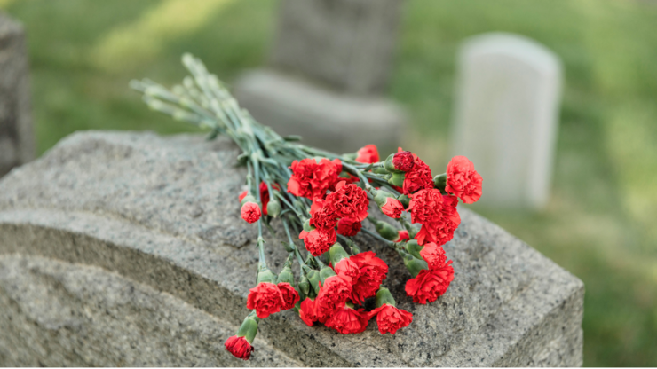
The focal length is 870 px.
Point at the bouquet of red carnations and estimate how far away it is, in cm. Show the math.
Position in the image: (328, 214)
Opposite edges: (133, 81), (442, 294)
Size in the image = sqrt((442 - 133)^2 + (294 - 81)^2) = 375 px
Real size: about 44.9 cm
Depth = focal length * real size / size in the image = 870 * 44.9 / 375 = 104.2 cm
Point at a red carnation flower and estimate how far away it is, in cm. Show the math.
Position in the image: (368, 276)
Opposite edges: (360, 304), (373, 252)
Size in the image = sqrt((373 - 360)^2 + (304 - 252)^2) = 54 px
Real size: about 6.3 cm
Depth = focal length * real size / size in the image = 870 * 6.3 / 54 = 101.5 cm
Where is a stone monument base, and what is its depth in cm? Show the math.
Position in the image: (320, 112)
Opposite edges: (234, 89), (401, 133)
Size in the image = sqrt((401 - 234)^2 + (133 - 89)^2) = 173 px
Real size: about 61.1 cm
Depth = focal length * real size / size in the image = 870 * 61.1 / 173 = 307.3 cm
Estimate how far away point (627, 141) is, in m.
3.320
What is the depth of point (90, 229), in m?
1.207
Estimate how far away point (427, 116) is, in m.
3.528
